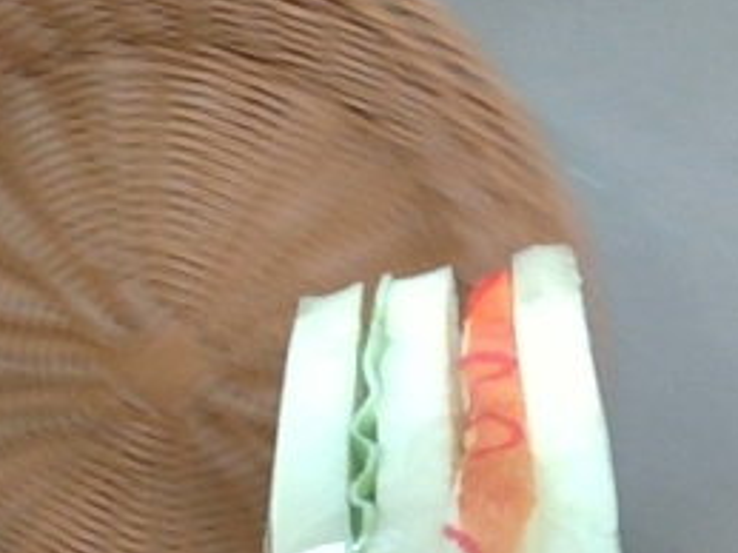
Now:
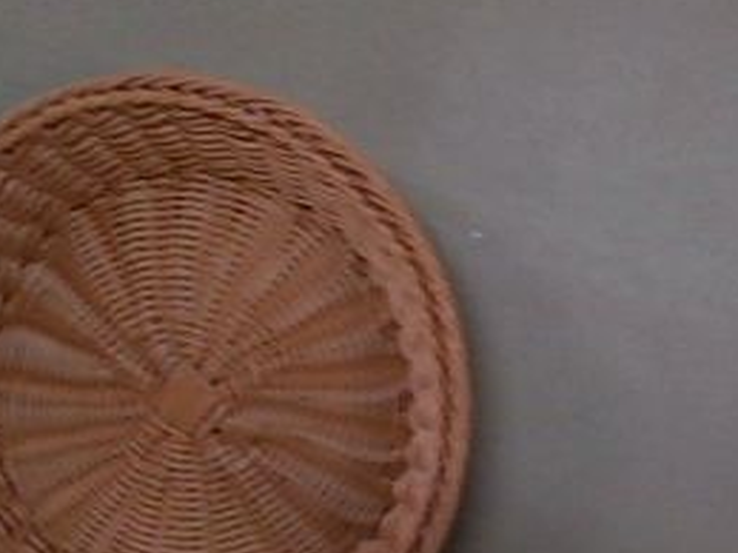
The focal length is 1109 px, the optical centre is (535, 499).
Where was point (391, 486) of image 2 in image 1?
hidden
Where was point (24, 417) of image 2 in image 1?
out of view
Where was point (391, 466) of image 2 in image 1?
hidden
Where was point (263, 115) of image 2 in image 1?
out of view
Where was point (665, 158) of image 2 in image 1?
out of view
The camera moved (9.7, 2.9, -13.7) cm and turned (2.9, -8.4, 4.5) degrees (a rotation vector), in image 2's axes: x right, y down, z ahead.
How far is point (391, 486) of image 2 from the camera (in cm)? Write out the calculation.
In image 1: hidden, so can't triangulate
Depth by eye ≈ 53.4 cm
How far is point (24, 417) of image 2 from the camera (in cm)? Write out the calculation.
In image 1: out of view, so can't triangulate
Depth by eye ≈ 55.7 cm
